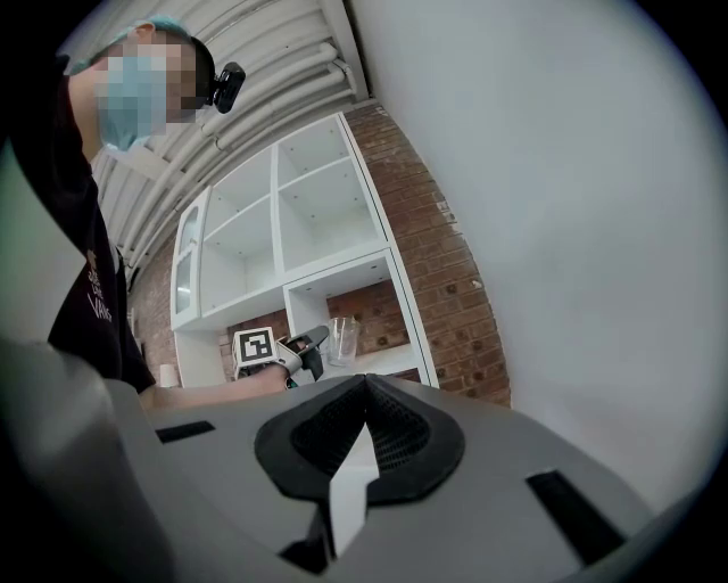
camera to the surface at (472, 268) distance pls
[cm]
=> 61.9
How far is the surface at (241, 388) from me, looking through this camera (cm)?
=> 21.1
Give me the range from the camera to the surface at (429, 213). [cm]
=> 69.1
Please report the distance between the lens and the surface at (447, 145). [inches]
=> 19.1
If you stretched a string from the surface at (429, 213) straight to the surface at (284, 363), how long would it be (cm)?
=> 75.4
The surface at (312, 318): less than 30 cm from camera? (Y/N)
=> N
